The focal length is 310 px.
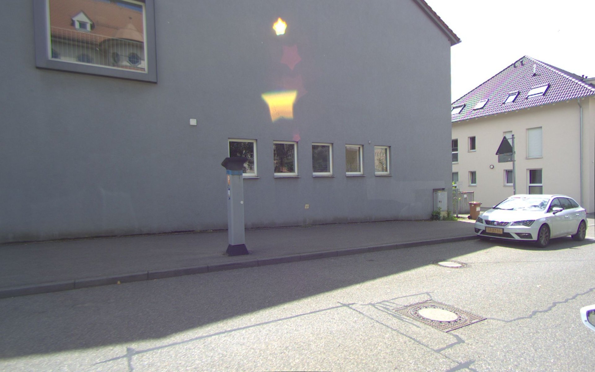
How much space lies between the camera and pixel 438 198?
49.4 feet

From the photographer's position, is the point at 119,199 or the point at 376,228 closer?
the point at 119,199

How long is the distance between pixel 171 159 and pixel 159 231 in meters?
2.02

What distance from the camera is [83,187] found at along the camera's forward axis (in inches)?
309

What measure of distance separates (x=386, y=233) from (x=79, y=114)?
8.95 m

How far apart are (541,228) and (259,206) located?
27.8ft

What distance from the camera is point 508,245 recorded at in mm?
8206

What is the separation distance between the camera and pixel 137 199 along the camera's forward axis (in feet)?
27.8

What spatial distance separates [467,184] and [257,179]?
2320 centimetres

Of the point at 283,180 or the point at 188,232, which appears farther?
the point at 283,180

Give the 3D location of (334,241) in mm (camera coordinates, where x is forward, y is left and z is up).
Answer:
(7713, -868, -1282)

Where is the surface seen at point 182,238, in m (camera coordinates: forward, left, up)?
(7.61, 2.92, -1.19)

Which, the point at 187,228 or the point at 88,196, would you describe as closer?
the point at 88,196

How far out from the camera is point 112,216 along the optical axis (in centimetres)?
818

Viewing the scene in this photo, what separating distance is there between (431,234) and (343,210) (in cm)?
378

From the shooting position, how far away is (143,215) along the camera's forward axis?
8563 millimetres

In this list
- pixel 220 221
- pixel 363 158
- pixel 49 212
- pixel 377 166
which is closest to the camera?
pixel 49 212

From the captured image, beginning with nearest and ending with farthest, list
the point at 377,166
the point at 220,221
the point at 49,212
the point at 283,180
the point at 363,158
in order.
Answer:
the point at 49,212, the point at 220,221, the point at 283,180, the point at 363,158, the point at 377,166

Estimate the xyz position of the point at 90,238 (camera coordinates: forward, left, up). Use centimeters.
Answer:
(718, 492, -113)

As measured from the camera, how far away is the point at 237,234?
654 cm

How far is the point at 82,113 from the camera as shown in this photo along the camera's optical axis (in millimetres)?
7802

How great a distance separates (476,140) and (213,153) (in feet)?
80.1

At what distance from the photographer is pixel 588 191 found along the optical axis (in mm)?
20460
